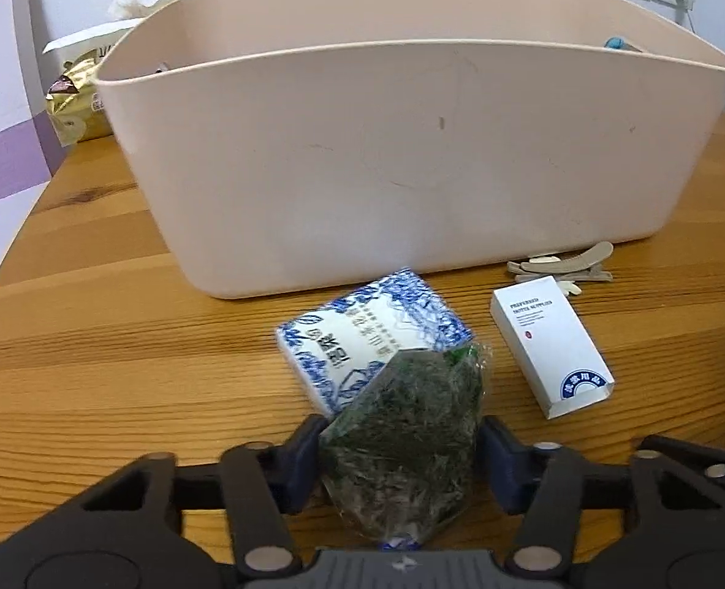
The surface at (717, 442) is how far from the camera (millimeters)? 148 millimeters.
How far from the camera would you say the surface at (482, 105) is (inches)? 5 inches.
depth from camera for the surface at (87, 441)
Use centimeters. 17 centimeters.
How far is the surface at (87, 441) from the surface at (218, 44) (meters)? 0.26 meters.
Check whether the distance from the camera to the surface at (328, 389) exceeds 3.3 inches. Yep.
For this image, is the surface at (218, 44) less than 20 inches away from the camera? Yep.
